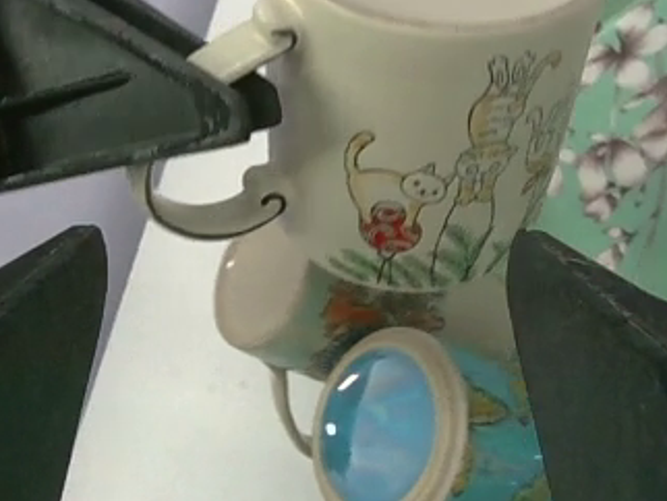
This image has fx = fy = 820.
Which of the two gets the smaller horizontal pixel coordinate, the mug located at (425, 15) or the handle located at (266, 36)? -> The handle
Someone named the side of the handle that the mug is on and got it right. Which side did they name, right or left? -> Right
